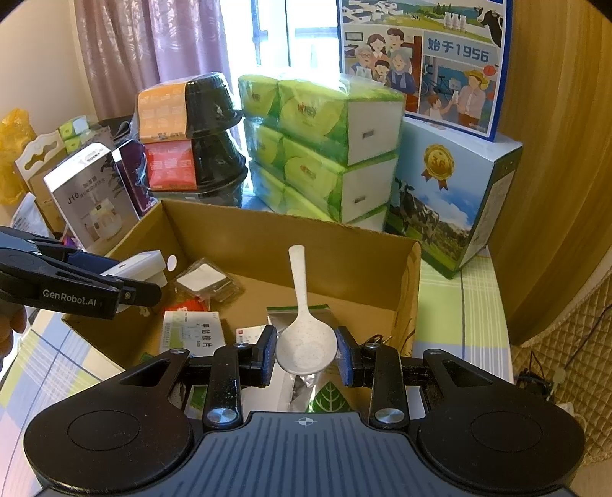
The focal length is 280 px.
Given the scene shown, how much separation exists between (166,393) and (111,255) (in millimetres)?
299

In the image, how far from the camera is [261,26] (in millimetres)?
1041

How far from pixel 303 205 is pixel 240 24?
1264mm

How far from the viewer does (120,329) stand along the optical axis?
1.007 ft

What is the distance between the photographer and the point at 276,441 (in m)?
0.050

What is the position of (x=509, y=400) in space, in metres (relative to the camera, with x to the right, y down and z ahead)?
(0.052, 0.034, 0.053)

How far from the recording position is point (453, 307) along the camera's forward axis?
36.1cm

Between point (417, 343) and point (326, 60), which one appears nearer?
point (417, 343)

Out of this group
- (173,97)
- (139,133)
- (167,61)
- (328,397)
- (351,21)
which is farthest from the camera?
(167,61)

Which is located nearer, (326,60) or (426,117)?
(426,117)

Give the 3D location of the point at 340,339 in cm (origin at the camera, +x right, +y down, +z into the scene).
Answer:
(1.5, 3.2, 11.9)

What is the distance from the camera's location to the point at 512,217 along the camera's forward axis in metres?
0.464

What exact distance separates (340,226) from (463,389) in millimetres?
240

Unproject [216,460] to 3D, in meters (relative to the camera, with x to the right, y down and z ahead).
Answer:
(-0.017, 0.037, 0.043)

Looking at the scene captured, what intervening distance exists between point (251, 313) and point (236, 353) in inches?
11.47

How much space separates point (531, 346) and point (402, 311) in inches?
27.10

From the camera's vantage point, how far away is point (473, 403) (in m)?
0.055

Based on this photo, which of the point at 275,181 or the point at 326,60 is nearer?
the point at 275,181

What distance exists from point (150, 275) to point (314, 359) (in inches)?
5.90

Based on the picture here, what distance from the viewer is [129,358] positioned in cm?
31.7

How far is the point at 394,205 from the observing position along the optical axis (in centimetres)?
41.8

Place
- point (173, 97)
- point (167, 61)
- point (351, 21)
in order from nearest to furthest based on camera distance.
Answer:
point (351, 21), point (173, 97), point (167, 61)

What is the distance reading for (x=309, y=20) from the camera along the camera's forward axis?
1027mm
